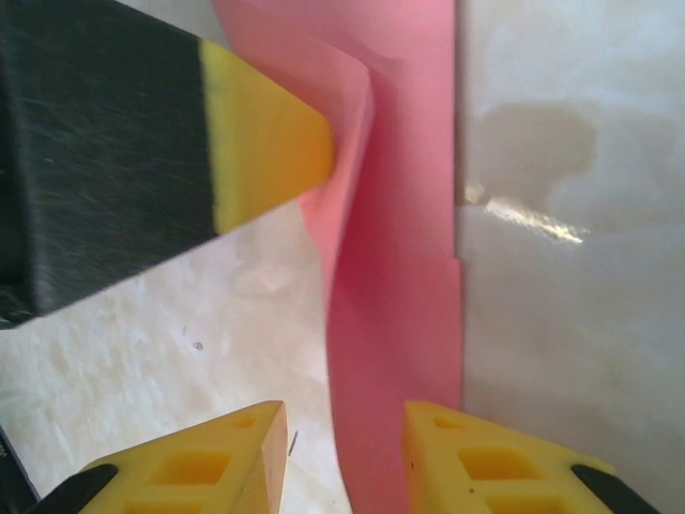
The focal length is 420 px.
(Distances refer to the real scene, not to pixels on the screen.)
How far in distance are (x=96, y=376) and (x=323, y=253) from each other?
0.155 metres

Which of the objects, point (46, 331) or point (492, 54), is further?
point (46, 331)

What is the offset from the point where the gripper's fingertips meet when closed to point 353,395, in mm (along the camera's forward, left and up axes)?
(29, -2, -4)

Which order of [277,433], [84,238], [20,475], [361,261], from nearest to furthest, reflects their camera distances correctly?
[84,238], [277,433], [361,261], [20,475]

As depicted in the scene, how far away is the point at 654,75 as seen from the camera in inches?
3.14

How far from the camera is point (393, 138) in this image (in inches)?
4.36

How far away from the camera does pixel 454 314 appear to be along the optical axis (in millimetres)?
104

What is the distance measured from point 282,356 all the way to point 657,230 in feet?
0.345

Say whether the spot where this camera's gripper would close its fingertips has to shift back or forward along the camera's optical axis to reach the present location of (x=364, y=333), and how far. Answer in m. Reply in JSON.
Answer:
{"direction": "forward", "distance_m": 0.026}

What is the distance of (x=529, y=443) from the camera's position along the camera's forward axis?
70 mm

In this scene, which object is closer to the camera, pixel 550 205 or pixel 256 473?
pixel 256 473

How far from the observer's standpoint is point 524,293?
95 mm

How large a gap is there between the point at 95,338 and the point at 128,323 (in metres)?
0.033

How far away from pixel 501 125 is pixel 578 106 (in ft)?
0.051

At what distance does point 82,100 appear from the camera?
60 mm

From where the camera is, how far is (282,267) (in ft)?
0.443

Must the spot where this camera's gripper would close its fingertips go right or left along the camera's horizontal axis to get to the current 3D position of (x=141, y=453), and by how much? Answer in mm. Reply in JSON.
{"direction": "left", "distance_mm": 33}

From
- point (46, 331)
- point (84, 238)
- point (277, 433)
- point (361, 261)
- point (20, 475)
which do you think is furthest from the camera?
point (20, 475)

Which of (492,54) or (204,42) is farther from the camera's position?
(492,54)

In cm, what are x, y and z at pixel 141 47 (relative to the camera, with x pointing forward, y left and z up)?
(6.2, 3.0, 3.2)

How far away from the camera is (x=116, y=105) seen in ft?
0.202

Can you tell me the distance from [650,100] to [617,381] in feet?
0.184

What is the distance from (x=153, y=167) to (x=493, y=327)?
0.260ft

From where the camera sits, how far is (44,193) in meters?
0.061

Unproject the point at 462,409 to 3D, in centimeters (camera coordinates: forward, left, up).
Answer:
(10.4, -3.0, -3.7)

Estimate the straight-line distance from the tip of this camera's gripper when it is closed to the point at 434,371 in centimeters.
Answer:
2.8

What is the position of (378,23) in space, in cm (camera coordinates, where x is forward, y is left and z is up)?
(11.1, -0.9, 6.3)
